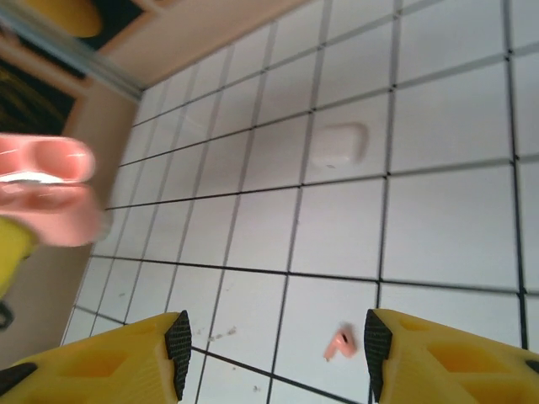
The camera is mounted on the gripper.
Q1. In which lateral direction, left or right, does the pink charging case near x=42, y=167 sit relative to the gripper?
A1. left

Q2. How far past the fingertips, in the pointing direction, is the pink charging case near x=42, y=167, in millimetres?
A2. 79

